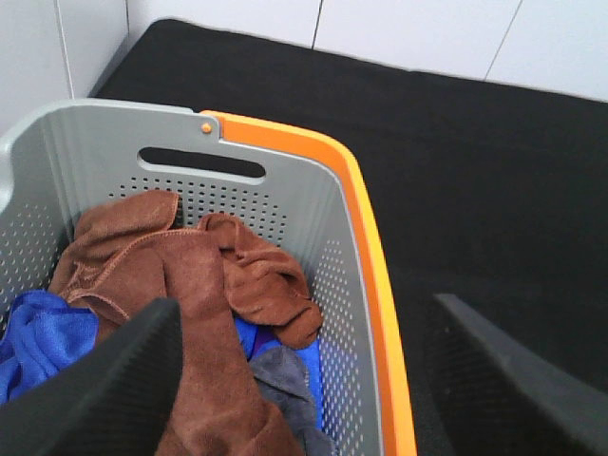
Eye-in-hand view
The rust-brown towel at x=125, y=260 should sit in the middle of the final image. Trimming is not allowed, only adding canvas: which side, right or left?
left

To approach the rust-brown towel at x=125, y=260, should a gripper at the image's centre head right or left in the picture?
left

